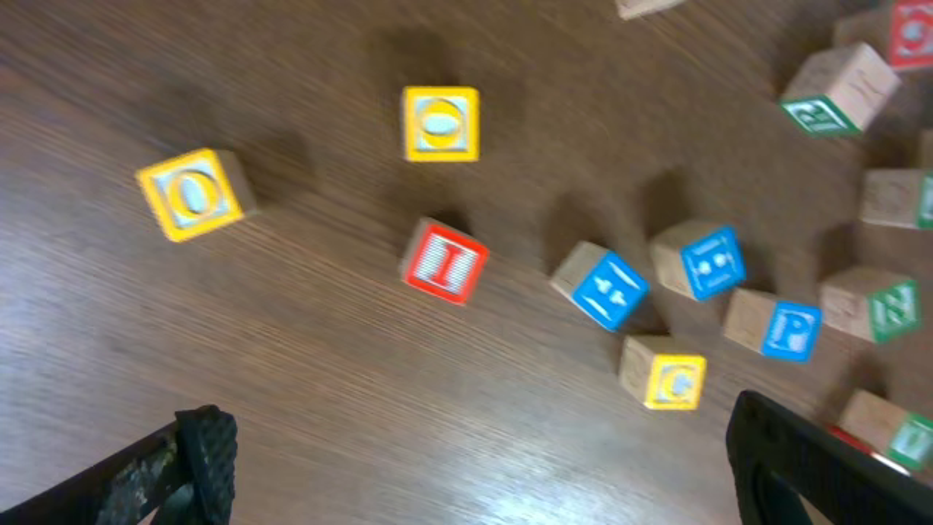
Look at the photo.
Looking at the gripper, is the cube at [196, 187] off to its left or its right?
The cube at [196, 187]? left.

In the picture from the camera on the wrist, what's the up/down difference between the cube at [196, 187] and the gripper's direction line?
Approximately 16 mm up.

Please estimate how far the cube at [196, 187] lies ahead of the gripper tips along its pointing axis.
Estimated 113 mm.

